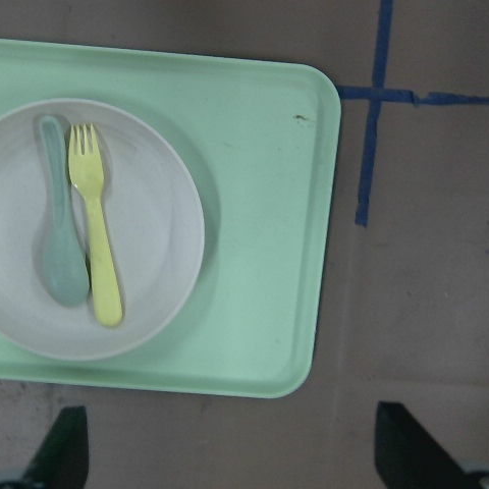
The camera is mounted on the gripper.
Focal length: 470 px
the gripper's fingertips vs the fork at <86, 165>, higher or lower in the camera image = lower
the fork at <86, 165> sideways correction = 10 cm left
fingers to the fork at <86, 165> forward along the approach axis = 21 cm
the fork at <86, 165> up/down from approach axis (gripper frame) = 10 cm up
